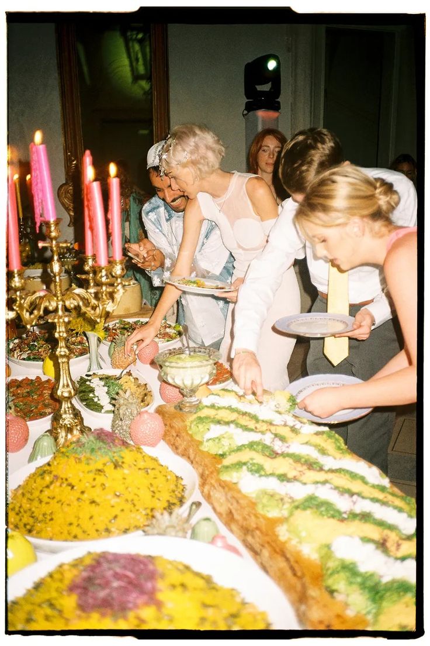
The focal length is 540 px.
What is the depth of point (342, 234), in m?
1.173
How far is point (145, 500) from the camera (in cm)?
90.5
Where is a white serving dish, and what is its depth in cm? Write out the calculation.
Position in the image: (191, 557)
Edges: (10, 577), (281, 590)
Size in the image = √((281 − 10)² + (590 − 577)²) = 271 px
Real size ≈ 40.1 cm
Depth = focal length × real size / size in the image = 540 × 40.1 / 271 = 79.9 cm
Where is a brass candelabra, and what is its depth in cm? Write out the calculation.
Position in the image: (62, 315)
Edges: (58, 219), (62, 445)
Size in the image = √((62 − 58)² + (445 − 219)²) = 226 px
Real size ≈ 45.0 cm
Depth = focal length × real size / size in the image = 540 × 45.0 / 226 = 107.5 cm
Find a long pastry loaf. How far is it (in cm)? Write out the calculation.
Position in the image: (304, 510)
Edges: (161, 405), (415, 619)
Size in the image = √((415 − 161)² + (619 − 405)²) = 332 px
Real size ≈ 53.1 cm
Depth = focal length × real size / size in the image = 540 × 53.1 / 332 = 86.4 cm
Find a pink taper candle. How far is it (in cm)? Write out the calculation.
Position in the image: (87, 205)
Edges: (86, 150), (88, 255)
Size in the image = √((88 − 86)² + (255 − 150)²) = 105 px
Real size ≈ 20.4 cm
Depth = focal length × real size / size in the image = 540 × 20.4 / 105 = 104.9 cm
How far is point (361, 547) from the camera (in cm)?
79.5
